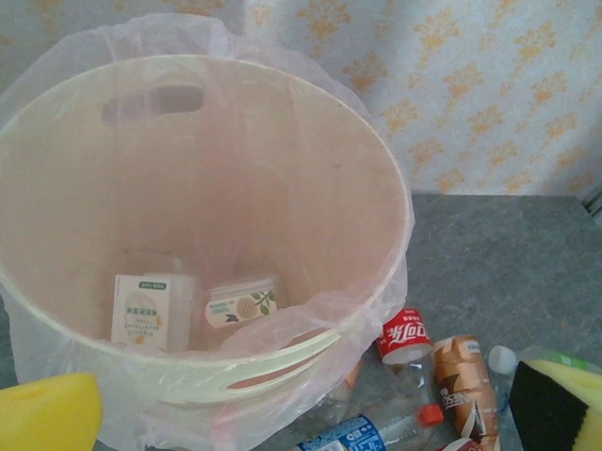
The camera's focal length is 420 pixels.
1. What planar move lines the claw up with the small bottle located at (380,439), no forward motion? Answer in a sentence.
To aim the arm at the small bottle located at (380,439), jog it 0.077 m to the right and 0.296 m down.
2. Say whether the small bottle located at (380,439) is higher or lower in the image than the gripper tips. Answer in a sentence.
In the image, the small bottle located at (380,439) appears lower than the gripper tips.
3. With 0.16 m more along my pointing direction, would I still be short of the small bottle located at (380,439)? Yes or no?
Yes
